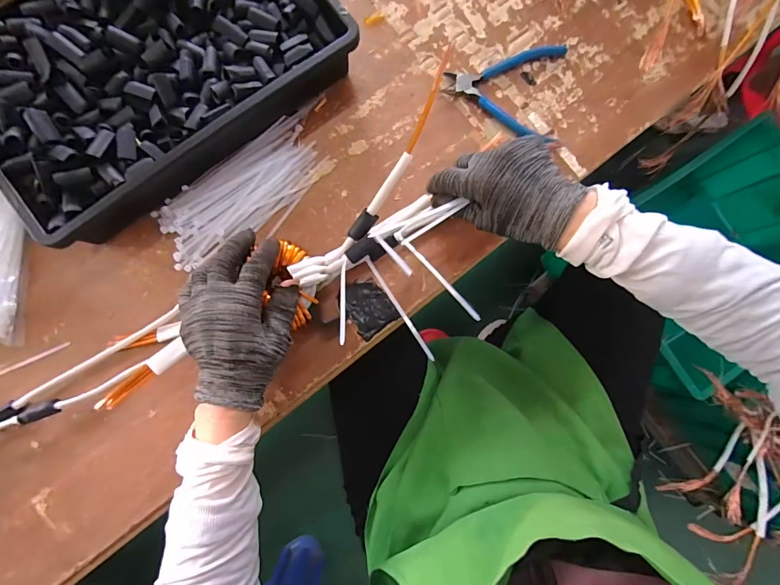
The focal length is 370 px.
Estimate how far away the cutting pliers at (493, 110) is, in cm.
43.0
